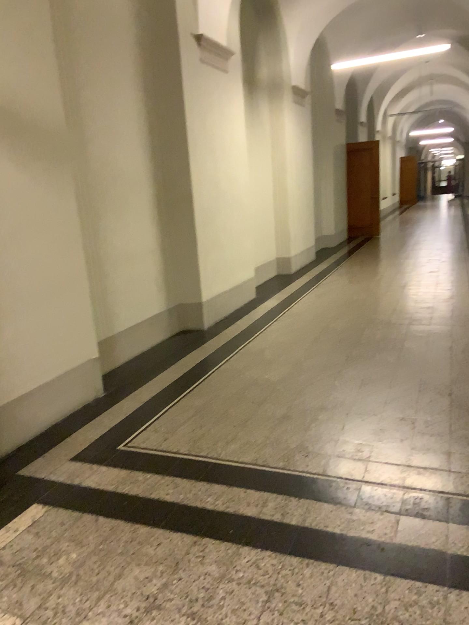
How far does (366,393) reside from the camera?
3.69m

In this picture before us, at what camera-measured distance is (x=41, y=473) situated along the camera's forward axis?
114 inches

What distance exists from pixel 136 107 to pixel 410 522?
13.8ft

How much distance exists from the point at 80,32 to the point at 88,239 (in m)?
1.63

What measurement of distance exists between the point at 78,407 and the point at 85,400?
11 centimetres

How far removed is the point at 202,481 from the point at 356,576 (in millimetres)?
981

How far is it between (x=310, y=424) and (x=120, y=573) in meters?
1.54

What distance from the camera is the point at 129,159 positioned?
15.8 feet

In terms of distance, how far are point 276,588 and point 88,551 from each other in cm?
83

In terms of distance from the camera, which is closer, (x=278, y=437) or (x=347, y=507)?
(x=347, y=507)

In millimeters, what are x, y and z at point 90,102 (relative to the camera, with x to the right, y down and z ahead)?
(-1183, -1699, 4242)

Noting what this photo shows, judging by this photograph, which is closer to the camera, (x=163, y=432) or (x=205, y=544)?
(x=205, y=544)

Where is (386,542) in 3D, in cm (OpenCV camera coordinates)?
(62, 96, 215)

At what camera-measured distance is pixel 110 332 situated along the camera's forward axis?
15.1ft

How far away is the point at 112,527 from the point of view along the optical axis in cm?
238

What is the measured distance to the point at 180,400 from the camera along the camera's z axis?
378cm

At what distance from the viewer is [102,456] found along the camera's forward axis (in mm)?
3027

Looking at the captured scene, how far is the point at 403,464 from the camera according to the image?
2738 mm

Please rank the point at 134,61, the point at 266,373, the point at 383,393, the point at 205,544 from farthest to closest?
the point at 134,61, the point at 266,373, the point at 383,393, the point at 205,544

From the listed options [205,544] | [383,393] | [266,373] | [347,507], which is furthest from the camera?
[266,373]

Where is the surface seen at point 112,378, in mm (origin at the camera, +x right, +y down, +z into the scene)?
(-1026, 565, 4336)

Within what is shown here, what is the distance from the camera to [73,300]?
3725 mm
